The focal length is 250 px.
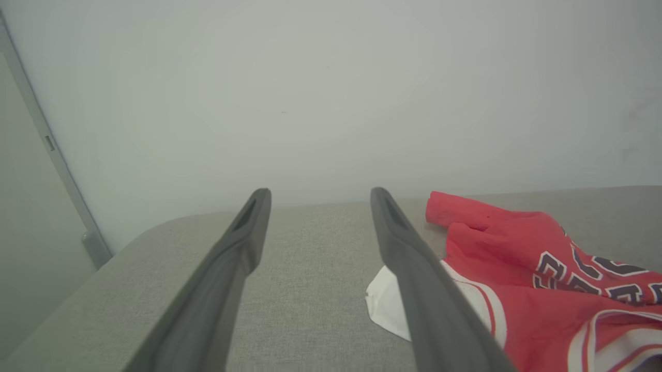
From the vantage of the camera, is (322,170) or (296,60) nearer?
(296,60)

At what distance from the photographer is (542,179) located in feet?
2.10

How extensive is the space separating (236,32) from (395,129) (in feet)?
1.34

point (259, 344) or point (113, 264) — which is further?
point (113, 264)

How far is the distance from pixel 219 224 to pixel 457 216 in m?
0.40

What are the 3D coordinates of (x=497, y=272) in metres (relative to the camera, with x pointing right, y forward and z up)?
(0.181, 0.265, -0.101)

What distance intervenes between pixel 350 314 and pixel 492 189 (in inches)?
22.79

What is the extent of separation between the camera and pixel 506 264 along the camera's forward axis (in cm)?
26.7

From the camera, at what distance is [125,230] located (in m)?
0.75

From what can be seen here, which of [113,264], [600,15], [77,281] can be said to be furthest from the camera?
[77,281]

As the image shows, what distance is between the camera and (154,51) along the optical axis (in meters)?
0.54

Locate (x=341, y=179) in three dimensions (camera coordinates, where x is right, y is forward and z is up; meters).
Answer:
(0.031, 0.652, -0.002)

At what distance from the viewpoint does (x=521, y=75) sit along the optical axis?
54.4cm

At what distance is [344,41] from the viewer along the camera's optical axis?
52.6cm

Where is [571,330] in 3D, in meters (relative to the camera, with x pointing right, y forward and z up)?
(0.210, 0.204, -0.131)

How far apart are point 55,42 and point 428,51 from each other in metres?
0.83

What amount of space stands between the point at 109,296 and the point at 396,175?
589mm

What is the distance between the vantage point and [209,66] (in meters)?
0.55

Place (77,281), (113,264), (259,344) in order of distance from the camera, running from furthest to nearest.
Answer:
(77,281)
(113,264)
(259,344)

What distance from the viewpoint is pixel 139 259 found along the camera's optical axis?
0.39 metres

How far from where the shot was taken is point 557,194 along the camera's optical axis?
45.5cm

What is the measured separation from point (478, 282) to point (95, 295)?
47.9cm

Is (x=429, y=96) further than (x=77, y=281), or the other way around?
(x=77, y=281)
